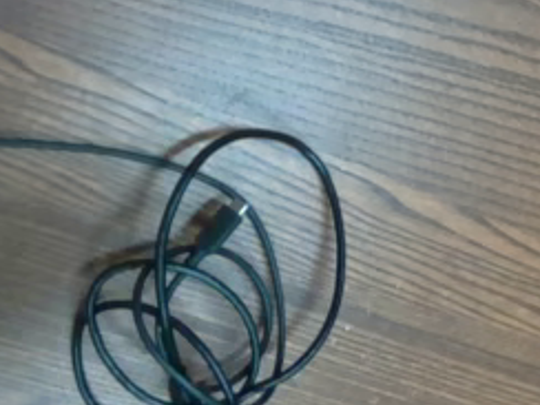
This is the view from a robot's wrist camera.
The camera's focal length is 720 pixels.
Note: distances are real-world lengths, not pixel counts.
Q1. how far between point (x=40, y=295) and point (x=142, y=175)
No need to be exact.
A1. About 8 centimetres, straight-line.

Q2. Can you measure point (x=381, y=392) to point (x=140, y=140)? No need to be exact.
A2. 19 centimetres or so.

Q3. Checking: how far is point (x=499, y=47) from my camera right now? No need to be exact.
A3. It's 40 centimetres away.

